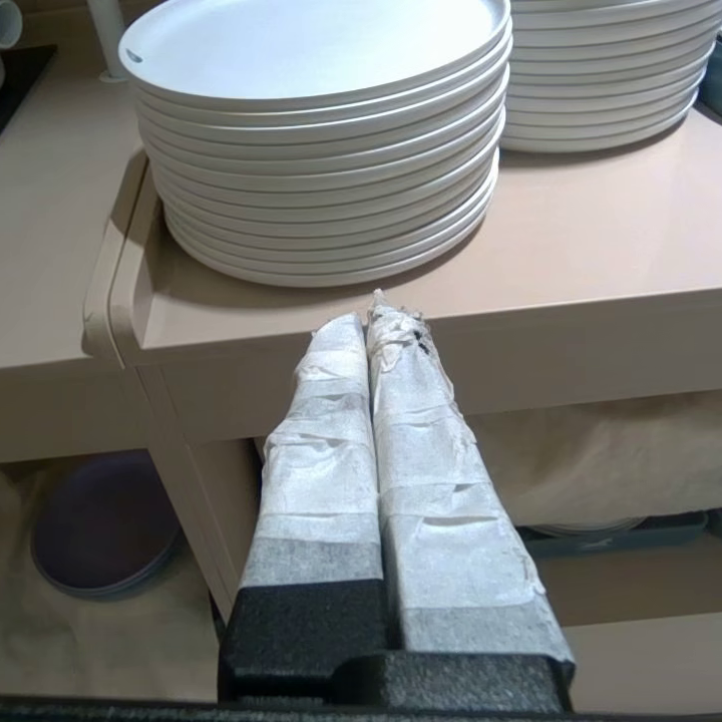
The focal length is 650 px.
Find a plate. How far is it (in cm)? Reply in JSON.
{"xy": [263, 56], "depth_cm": 35.5}
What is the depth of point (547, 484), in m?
0.64
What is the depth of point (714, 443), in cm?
63.5
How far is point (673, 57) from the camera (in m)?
0.44
